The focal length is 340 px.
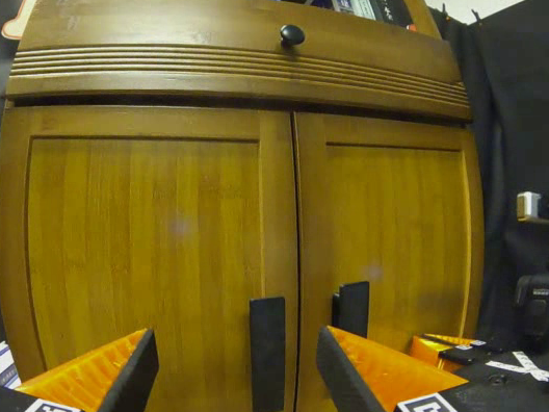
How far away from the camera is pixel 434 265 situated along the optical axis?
350 millimetres

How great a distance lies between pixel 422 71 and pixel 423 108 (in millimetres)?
64

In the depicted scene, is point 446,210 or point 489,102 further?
point 489,102

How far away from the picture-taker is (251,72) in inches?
11.15

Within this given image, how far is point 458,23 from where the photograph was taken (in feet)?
3.113

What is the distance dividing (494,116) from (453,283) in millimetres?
947

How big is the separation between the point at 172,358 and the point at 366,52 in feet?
1.336

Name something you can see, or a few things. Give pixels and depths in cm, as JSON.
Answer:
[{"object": "wooden shoe cabinet", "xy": [234, 70], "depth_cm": 27.8}]

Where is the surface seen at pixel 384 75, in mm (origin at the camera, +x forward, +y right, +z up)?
(336, 129, 163)

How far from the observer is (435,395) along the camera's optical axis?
78 mm

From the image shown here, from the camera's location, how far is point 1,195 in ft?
0.660

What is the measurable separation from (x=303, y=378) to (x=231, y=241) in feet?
0.580

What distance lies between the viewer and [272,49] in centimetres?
29.4

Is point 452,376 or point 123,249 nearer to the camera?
point 452,376

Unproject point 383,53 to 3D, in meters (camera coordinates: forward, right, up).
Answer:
(0.341, 0.135, 0.200)

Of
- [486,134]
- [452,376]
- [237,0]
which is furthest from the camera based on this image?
[486,134]

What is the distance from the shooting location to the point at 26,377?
0.197m

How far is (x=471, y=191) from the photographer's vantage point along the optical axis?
370 mm
